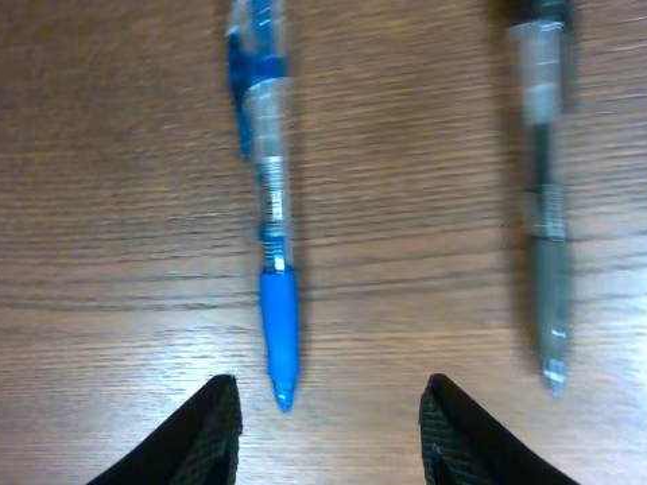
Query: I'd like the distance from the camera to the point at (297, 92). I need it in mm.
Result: around 123 mm
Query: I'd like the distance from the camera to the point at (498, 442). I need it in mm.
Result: around 62 mm
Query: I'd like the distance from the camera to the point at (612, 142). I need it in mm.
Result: around 115 mm
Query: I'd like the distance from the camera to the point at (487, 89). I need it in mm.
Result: around 116 mm
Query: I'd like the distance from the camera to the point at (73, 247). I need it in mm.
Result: around 153 mm
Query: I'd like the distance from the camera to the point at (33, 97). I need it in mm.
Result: around 136 mm
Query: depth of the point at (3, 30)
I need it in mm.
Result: around 130 mm
